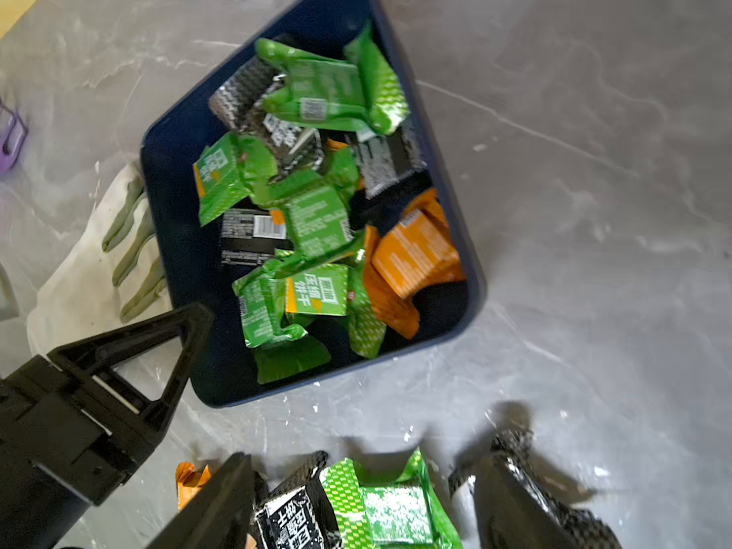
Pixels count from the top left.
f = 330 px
sideways offset the green cookie packet at x=237, y=163 vs gripper
Tell me briefly.
Approximately 3 inches left.
Figure out if the end effector must move up or down in its own image frame to point at the QR code at x=313, y=111. Tell me briefly.
Up, in the camera frame.
In this picture, the QR code at x=313, y=111 is left of the gripper or right? Tell me briefly.
Left!
